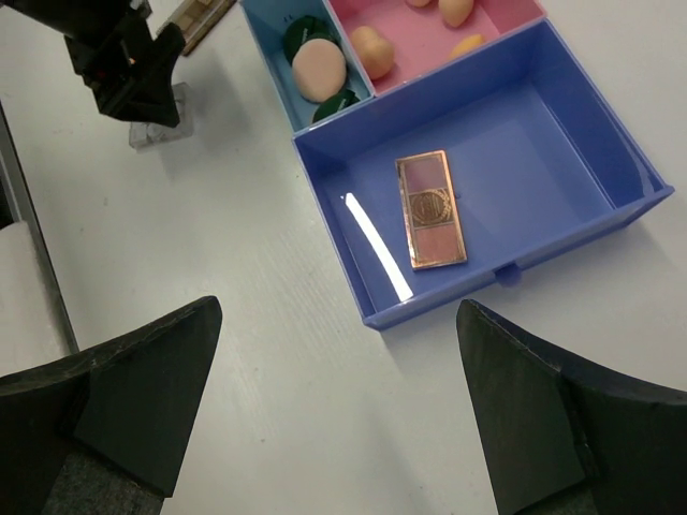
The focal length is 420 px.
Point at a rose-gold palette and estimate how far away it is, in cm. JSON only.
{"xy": [430, 209], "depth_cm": 36.9}
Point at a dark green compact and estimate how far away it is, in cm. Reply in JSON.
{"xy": [335, 101], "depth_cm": 40.1}
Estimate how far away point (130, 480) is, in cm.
9.2
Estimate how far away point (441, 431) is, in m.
0.33
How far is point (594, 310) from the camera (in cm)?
33.1
